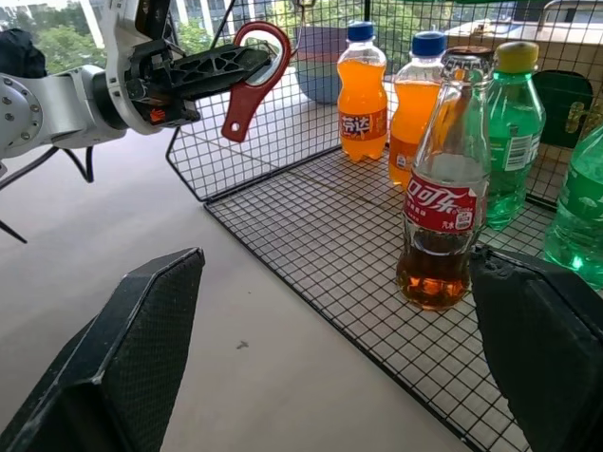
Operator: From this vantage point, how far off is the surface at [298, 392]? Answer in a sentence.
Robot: Its depth is about 24.3 centimetres.
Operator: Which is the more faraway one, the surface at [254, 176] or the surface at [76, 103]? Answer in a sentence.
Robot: It's the surface at [254, 176].
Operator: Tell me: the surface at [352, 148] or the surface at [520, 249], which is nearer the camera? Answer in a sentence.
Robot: It looks like the surface at [520, 249] is nearer.
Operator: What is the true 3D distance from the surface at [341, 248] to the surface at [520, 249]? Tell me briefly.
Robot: approx 15.6 centimetres
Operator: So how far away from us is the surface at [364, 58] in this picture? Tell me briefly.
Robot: 42.0 centimetres from the camera.
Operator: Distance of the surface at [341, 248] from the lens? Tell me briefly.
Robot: Roughly 35.1 centimetres from the viewpoint.
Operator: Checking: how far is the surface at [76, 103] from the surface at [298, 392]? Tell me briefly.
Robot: roughly 27.0 centimetres
